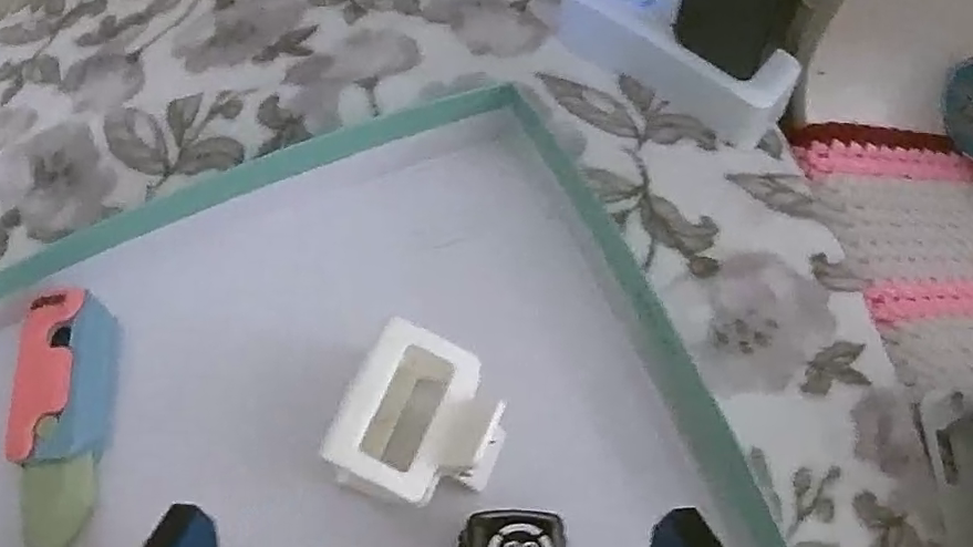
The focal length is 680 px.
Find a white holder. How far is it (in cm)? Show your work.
Location: (411, 430)
Endpoints: (380, 497), (452, 344)
Size in pixels = sqrt((452 - 380)**2 + (497 - 344)**2) = 169 px
Physical size ~ 5.2 cm
Depth = focal length * physical size / size in pixels = 680 * 5.2 / 169 = 20.9 cm
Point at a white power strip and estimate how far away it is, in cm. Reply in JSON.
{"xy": [671, 48], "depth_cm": 26.9}
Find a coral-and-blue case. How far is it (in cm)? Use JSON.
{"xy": [62, 380], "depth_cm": 22.4}
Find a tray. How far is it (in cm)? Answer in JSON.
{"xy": [627, 258], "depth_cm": 22.1}
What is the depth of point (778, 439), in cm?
21.6
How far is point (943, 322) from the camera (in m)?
0.24
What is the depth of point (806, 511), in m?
0.20
